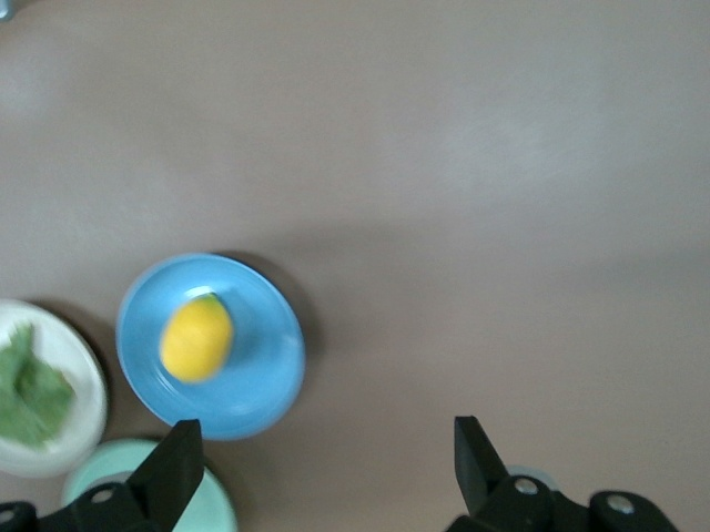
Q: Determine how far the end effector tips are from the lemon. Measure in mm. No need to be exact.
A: The gap from the gripper tips to the lemon is around 288 mm.
